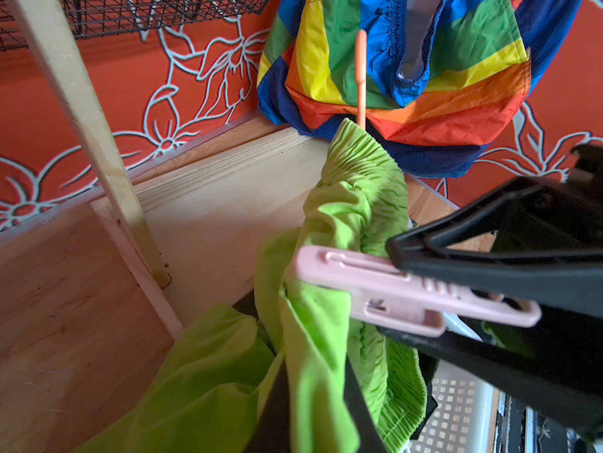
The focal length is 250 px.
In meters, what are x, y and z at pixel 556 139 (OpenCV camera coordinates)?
(0.545, -0.174, 0.507)

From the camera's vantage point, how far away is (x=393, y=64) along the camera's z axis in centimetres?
40.6

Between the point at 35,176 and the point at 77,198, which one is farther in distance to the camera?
the point at 77,198

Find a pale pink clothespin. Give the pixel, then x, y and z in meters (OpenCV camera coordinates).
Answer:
(397, 290), at (0.036, 0.022, 0.093)

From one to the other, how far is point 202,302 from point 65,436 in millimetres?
173

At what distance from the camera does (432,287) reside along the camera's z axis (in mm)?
94

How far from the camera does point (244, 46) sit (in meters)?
0.53

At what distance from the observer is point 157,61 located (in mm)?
412

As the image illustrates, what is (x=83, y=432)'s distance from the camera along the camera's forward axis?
11.25 inches

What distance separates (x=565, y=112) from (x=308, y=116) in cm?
51.7

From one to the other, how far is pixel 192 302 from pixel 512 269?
0.38 meters

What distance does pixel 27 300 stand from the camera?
33.6 cm

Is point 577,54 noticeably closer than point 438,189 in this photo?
Yes

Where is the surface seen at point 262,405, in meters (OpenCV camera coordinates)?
(-0.024, 0.102, 0.159)

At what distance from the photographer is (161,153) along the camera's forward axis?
52.2 cm

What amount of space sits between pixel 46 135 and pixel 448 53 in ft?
1.93

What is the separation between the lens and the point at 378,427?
21.5 centimetres

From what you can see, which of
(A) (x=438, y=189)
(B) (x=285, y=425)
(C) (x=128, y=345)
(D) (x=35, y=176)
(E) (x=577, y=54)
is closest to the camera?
(B) (x=285, y=425)
